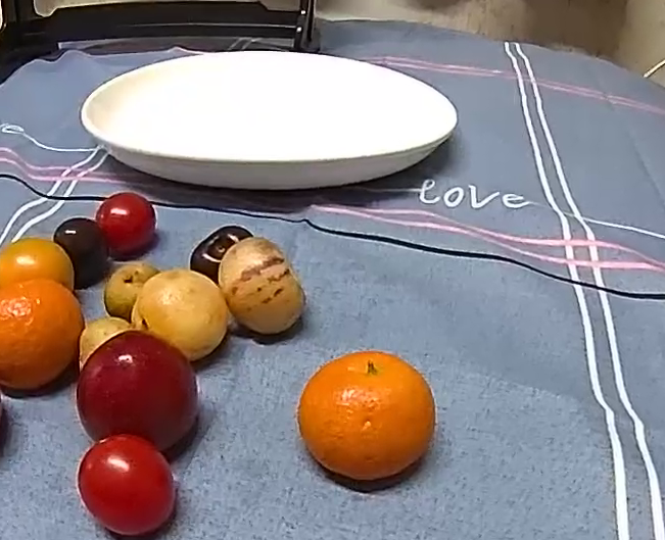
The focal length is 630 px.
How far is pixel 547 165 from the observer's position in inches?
16.56

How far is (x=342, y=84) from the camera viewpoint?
1.667 feet

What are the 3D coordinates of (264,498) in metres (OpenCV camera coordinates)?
(-0.022, 0.072, 0.188)

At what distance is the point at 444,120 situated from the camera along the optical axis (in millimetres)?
420

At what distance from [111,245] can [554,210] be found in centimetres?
24.6

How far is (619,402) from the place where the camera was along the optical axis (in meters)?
0.235

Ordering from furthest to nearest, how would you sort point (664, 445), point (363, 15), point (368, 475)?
point (363, 15), point (664, 445), point (368, 475)

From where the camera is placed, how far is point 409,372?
0.649ft

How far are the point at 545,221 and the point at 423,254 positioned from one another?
0.278 ft

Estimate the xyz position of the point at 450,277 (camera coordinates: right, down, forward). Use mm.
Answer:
(56, 3, 297)

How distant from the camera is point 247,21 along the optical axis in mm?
631

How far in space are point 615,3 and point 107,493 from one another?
4.201 ft

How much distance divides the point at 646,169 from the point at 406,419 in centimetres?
35.3

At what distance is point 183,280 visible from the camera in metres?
0.232

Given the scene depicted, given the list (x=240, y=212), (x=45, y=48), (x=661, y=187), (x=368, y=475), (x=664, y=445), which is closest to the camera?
(x=368, y=475)

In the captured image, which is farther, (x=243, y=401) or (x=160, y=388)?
(x=243, y=401)

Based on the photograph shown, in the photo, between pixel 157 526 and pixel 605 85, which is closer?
pixel 157 526

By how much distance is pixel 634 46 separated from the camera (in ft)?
3.682

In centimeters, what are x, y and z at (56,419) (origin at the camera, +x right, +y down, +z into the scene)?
(-10.1, 5.1, 20.9)

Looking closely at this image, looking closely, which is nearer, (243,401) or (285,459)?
(285,459)

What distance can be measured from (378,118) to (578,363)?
0.268m

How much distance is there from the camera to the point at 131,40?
27.59 inches
